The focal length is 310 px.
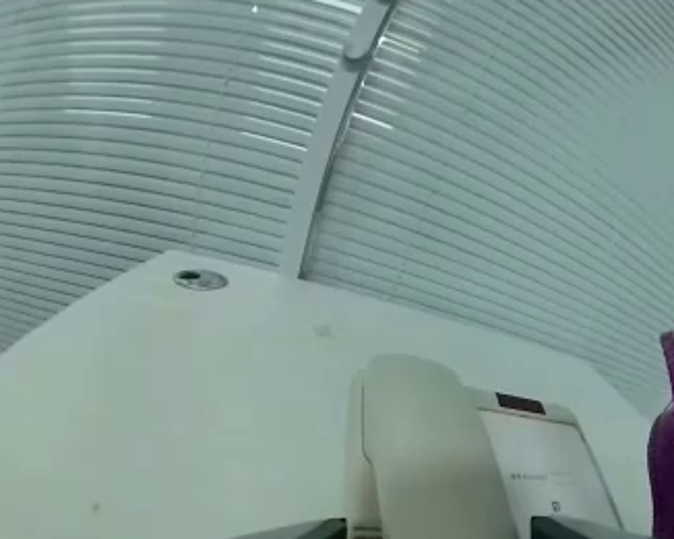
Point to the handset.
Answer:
(418,525)

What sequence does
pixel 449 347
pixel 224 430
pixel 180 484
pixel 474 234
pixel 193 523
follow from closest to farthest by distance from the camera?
pixel 193 523 → pixel 180 484 → pixel 224 430 → pixel 449 347 → pixel 474 234

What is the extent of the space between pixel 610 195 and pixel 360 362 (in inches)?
21.38

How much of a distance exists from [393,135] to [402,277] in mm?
226

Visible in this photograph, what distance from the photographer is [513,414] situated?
6.67 inches

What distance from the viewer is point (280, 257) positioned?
53.8 centimetres

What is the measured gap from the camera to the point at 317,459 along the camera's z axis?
0.654ft

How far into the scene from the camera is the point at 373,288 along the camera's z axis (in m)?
0.548

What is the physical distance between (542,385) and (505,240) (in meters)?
0.261

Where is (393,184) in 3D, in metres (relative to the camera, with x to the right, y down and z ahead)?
(0.082, -0.133, 0.499)

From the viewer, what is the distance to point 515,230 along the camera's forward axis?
1.618ft

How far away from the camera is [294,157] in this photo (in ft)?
1.622

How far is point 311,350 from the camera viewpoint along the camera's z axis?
1.140ft

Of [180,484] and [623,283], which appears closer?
[180,484]

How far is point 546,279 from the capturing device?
1.664 ft

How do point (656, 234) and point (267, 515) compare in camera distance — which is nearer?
point (267, 515)

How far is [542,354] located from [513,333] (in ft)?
0.258

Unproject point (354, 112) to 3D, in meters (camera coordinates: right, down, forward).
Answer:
(0.015, -0.232, 0.476)
